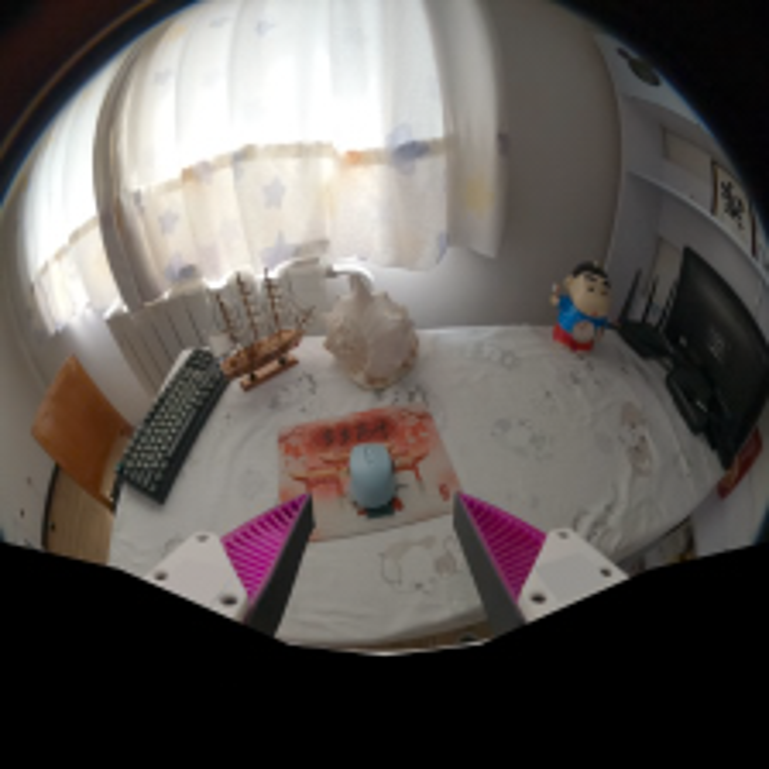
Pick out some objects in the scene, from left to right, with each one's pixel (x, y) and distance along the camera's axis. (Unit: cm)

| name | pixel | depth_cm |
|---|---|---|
| black computer keyboard | [163, 441] | 40.9 |
| wooden model ship | [269, 327] | 54.0 |
| red mouse pad | [310, 454] | 45.2 |
| large white seashell | [372, 338] | 51.7 |
| light blue computer mouse | [372, 472] | 38.4 |
| cartoon boy figurine | [581, 320] | 57.2 |

